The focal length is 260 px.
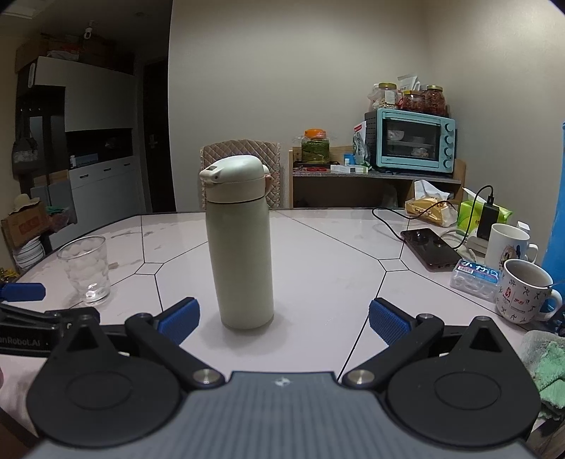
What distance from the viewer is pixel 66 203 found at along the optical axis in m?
1.77

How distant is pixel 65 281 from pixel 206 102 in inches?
51.42

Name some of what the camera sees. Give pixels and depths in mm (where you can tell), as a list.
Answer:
- cream bottle (242,247): 256 mm
- dark phone (428,252): 434 mm
- turquoise toaster oven (411,142): 1145 mm
- green cloth (545,363)

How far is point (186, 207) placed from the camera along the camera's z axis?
5.215 feet

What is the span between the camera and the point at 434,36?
100.5cm

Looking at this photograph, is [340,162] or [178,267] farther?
[340,162]

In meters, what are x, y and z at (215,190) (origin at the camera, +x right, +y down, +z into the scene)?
(-0.064, -0.045, 0.238)

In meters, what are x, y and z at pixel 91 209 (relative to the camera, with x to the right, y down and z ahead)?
(-1.879, -0.281, 2.070)

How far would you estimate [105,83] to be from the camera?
6.341 ft

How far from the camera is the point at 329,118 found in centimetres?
134.4

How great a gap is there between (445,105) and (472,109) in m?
0.25

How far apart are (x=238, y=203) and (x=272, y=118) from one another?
4.229 ft

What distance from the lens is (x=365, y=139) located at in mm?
1178

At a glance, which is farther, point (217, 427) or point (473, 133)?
point (473, 133)

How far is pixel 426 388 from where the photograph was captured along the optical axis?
47mm

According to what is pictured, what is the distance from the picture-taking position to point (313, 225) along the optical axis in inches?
24.79

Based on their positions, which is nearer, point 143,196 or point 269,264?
point 269,264

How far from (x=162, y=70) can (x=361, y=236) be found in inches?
128.19
